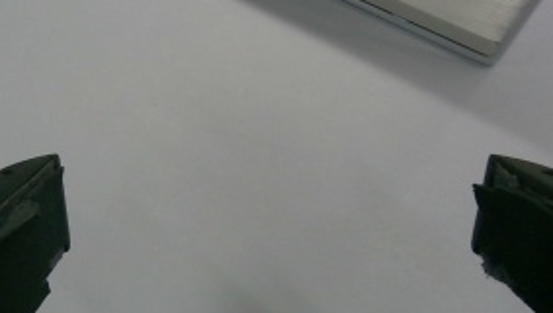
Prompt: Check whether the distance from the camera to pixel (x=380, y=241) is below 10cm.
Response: nope

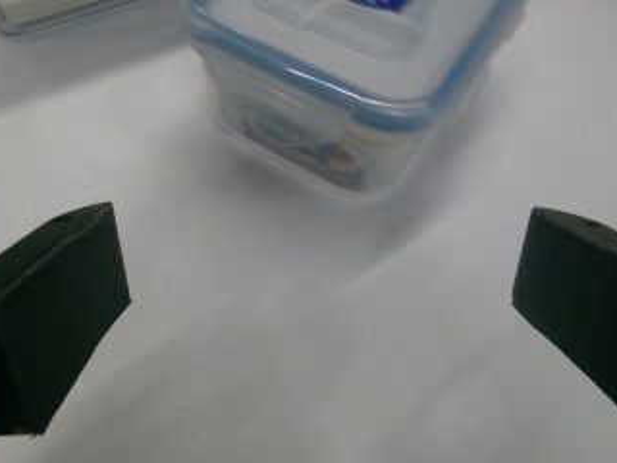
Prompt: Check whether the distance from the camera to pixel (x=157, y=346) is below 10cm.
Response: nope

